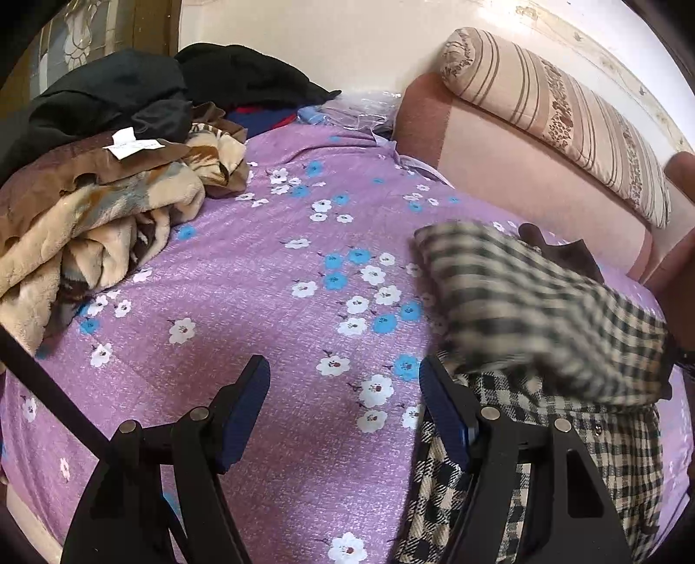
Question: how far away is the spot at pixel (329, 447) from the camera in this shot
Reply in plain English.
Answer: The spot at pixel (329, 447) appears at a camera distance of 0.151 meters.

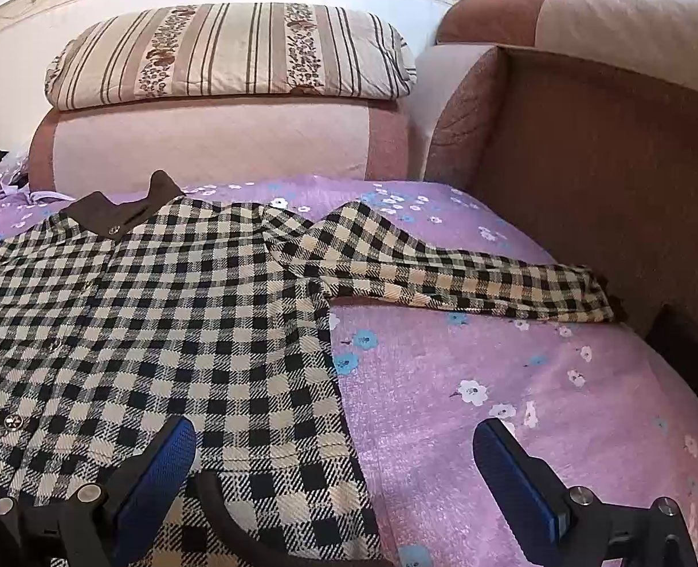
Question: how far away is the brown side panel at (626, 199) from the camera in this shot
Reply in plain English.
Answer: The brown side panel at (626, 199) appears at a camera distance of 0.383 meters.

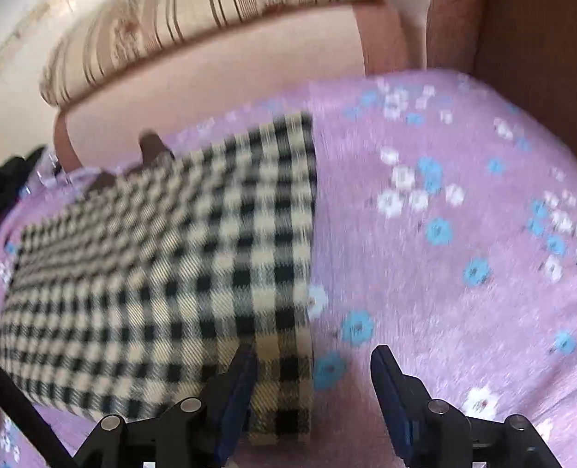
Question: how far away is the spot at pixel (211, 344) from the camera in this shot
Reply in plain English.
Answer: The spot at pixel (211, 344) appears at a camera distance of 0.177 meters.

